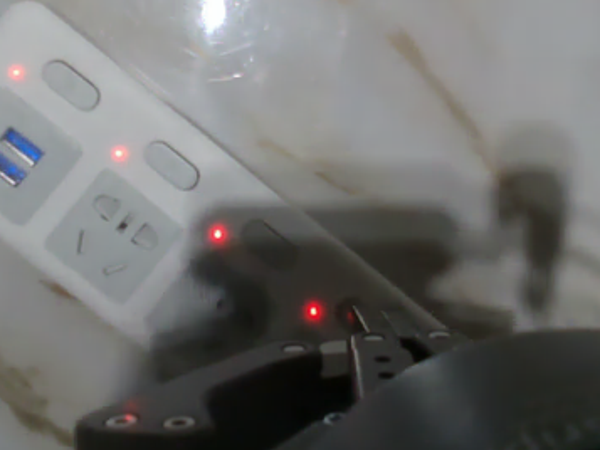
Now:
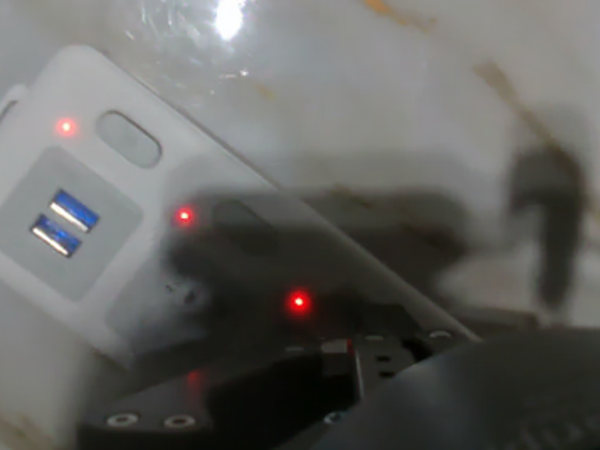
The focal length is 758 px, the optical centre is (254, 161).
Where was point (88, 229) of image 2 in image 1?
[33, 163]
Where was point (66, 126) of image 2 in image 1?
[16, 72]
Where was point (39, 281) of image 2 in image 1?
out of view
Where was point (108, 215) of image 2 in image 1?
[51, 152]
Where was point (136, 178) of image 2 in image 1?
[77, 120]
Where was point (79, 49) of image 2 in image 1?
[30, 5]
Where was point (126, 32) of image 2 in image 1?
out of view
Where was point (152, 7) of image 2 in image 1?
out of view
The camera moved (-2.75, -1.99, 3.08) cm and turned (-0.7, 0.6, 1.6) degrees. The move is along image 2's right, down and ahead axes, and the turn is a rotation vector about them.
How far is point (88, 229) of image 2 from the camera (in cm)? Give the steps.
Same point in image 1: (33, 163)
Lens distortion: small
With the camera's turn undone = (33, 163) rotated by (0.7, -0.6, -1.6) degrees = (24, 160)
Shift in y = 160 - 229 = -69 px
Pixels from centre = 160 - 161 = -1 px
Depth = (focal length · move down - pixels from centre · move ahead) / shift = (758 · (-1.99) - (-1) · 3.08) / (-69) = (-1508.42 - (-3.08)) / (-69) = -1505.34 / (-69) = 21.8 cm
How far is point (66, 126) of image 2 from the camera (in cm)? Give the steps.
Same point in image 1: (16, 72)
Lens distortion: small
With the camera's turn undone = (16, 72) rotated by (0.7, -0.6, -1.6) degrees = (4, 69)
Shift in x = 4 - 66 = -62 px
Pixels from centre = 4 - 254 = -250 px
Depth = (focal length · move right - pixels from centre · move ahead) / shift = (758 · (-2.75) - (-250) · 3.08) / (-62) = (-2084.5 - (-770)) / (-62) = -1314.5 / (-62) = 21.2 cm
